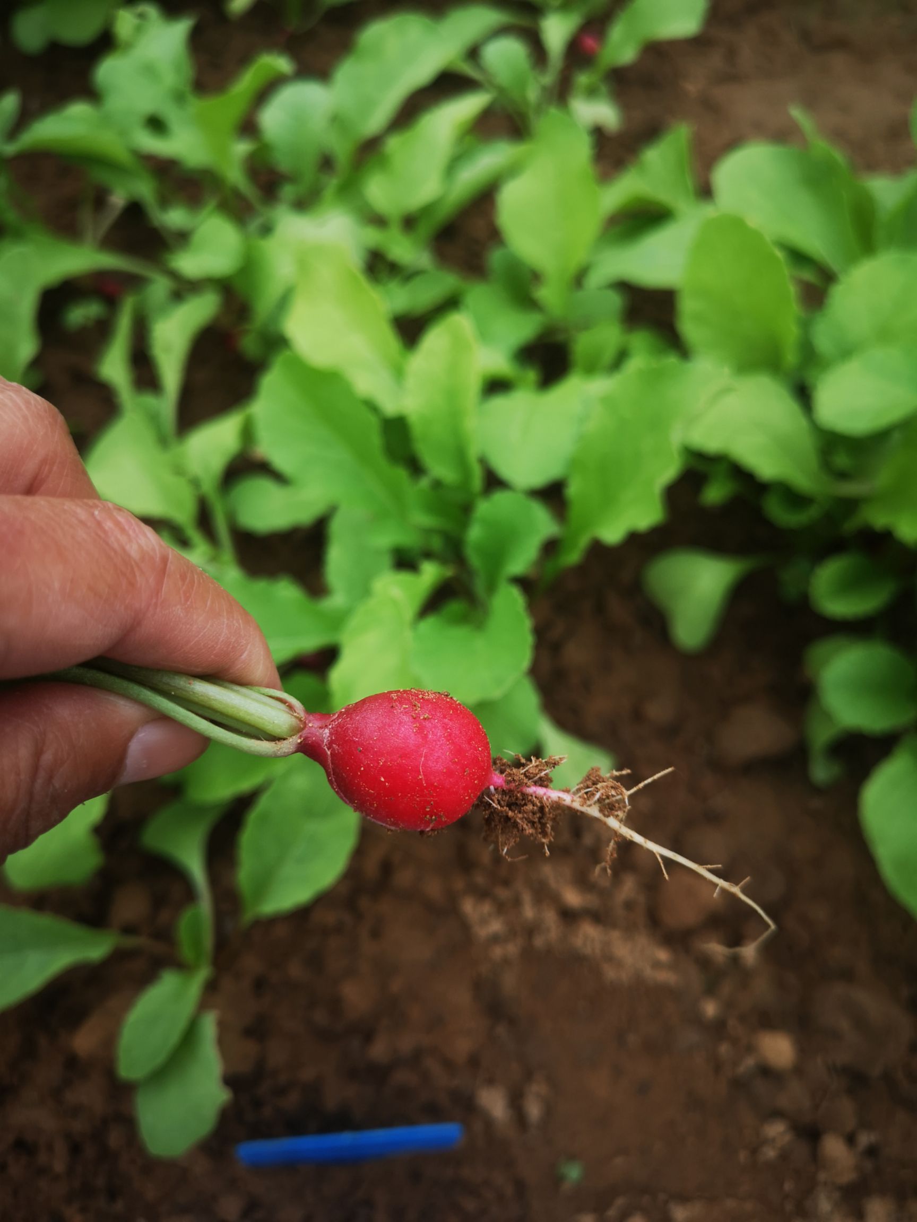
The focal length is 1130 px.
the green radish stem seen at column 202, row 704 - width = 0.6 centimetres
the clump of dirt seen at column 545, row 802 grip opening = 1.2 centimetres
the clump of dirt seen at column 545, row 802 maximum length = 1.8 centimetres
